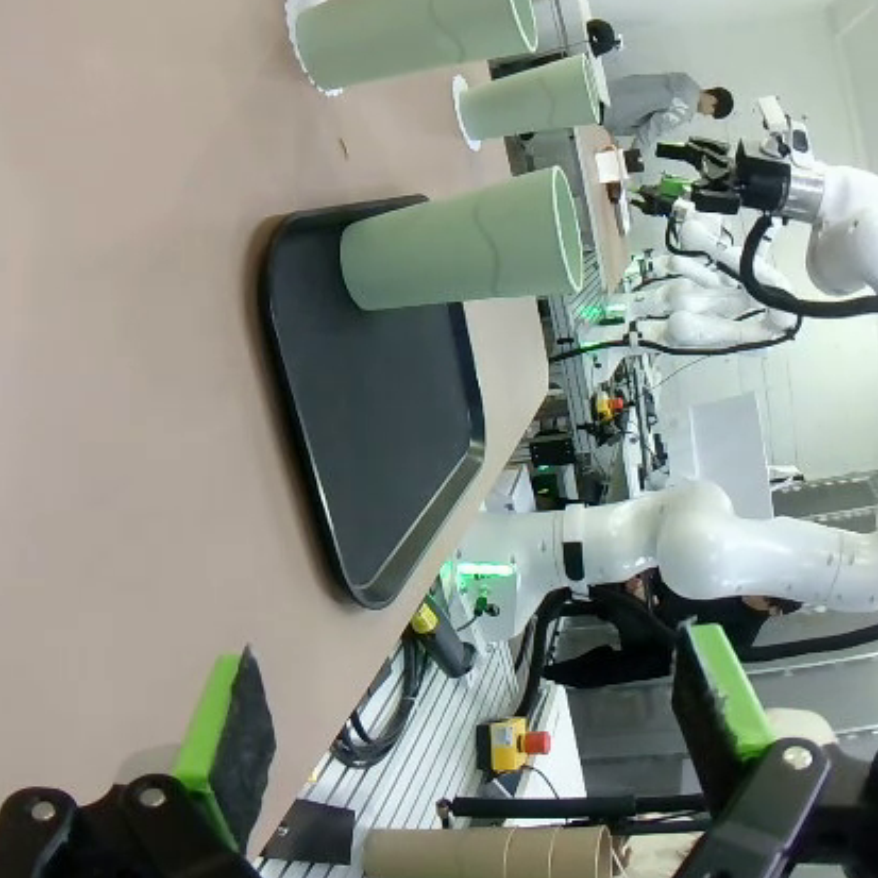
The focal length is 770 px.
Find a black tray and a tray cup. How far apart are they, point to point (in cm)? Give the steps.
Black tray: at (368, 441), depth ≈ 53.8 cm
Tray cup: at (458, 245), depth ≈ 49.5 cm
Offset in the image plane ≈ 14.5 cm
Depth offset = 53.8 - 49.5 = 4.3 cm
Distance = √(offset in the image plane² + depth offset²) = √(14.5² + 4.3²) = 15.1 cm
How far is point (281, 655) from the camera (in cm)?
39.7
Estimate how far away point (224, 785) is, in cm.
10.0
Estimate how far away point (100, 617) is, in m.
0.28
